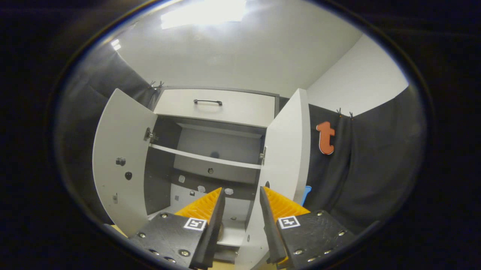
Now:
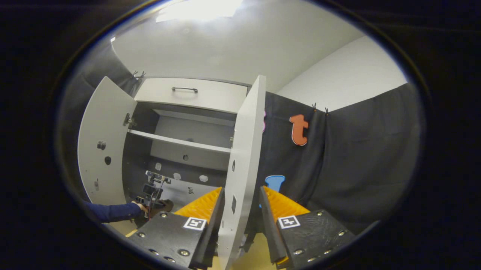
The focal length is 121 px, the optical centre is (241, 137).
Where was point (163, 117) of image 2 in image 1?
[186, 130]
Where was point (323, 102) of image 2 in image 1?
[346, 107]
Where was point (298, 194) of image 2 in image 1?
[323, 203]
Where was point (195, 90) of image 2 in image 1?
[219, 103]
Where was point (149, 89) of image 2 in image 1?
[169, 101]
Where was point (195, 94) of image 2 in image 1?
[220, 107]
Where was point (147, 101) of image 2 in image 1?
[168, 114]
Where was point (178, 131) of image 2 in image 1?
[203, 144]
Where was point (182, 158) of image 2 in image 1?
[207, 171]
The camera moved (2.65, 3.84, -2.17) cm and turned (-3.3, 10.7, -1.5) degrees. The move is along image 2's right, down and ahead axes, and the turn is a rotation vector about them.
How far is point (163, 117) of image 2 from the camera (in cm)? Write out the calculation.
Match in image 1: (186, 130)
Lens distortion: too large to triangulate
Depth ≈ 64.1 cm
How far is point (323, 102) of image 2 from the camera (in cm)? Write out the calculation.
Match in image 1: (346, 107)
Lens distortion: too large to triangulate
Depth ≈ 103.2 cm
